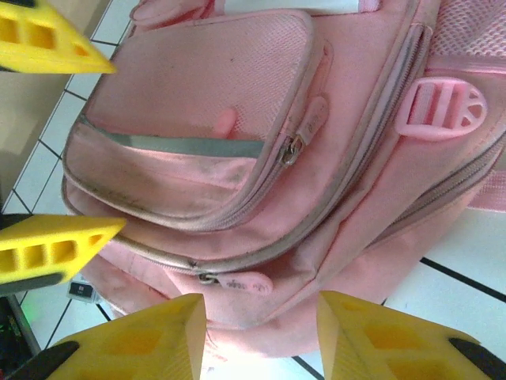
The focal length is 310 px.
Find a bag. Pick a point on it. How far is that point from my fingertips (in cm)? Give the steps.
Where the fingertips would meet: pixel (259, 308), depth: about 9.3 cm
Bag: pixel (285, 154), depth: about 15.5 cm
Ahead = object depth - fingertip depth = 15.5 - 9.3 = 6.2 cm
Right of the fingertips: about 1.4 cm
Down from the fingertips: about -5.3 cm
Total distance = sqrt(ahead^2 + right^2 + down^2) = sqrt(6.2^2 + 1.4^2 + (-5.3)^2) = 8.3 cm
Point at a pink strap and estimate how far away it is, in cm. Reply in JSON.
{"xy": [491, 198], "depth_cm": 18.1}
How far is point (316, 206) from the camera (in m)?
0.15
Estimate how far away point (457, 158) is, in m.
0.15
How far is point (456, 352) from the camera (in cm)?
5.8
